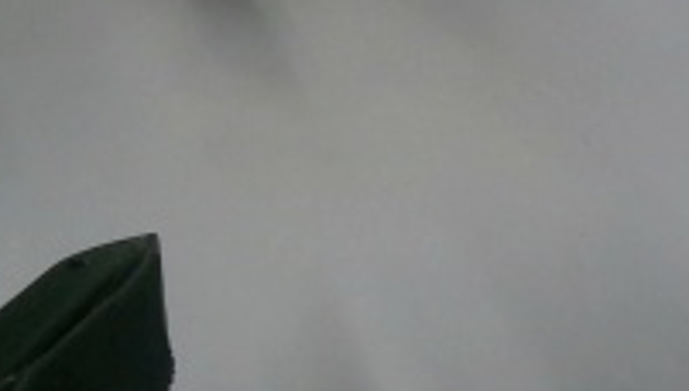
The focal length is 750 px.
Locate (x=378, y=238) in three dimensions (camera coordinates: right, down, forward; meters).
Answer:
(0.009, 0.011, 0.194)

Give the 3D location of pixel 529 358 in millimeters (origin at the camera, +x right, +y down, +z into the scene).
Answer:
(42, 37, 164)

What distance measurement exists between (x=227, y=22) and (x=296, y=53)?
0.109 feet

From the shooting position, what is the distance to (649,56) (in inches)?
8.86

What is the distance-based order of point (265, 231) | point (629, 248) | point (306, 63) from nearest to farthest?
point (629, 248)
point (265, 231)
point (306, 63)

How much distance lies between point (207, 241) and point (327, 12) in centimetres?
10.4

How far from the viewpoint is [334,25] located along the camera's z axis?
260 millimetres

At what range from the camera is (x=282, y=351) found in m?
0.176

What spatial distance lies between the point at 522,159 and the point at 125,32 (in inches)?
6.04

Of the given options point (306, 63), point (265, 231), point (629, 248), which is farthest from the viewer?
point (306, 63)

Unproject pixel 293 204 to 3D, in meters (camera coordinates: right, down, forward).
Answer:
(-0.014, 0.003, 0.207)

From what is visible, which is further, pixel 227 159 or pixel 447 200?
pixel 227 159

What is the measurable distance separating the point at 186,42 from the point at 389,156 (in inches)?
3.73

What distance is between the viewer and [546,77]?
22.6 cm

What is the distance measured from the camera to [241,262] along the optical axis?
0.642ft

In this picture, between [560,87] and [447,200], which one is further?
[560,87]

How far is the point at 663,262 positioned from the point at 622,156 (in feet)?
0.121

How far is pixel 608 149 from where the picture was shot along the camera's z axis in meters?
0.202

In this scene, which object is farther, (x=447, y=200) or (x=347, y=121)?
(x=347, y=121)

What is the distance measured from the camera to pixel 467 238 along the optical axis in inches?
7.46

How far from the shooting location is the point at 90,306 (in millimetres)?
79

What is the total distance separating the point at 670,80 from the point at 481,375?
11.3 cm

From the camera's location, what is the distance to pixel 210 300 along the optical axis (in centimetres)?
18.9
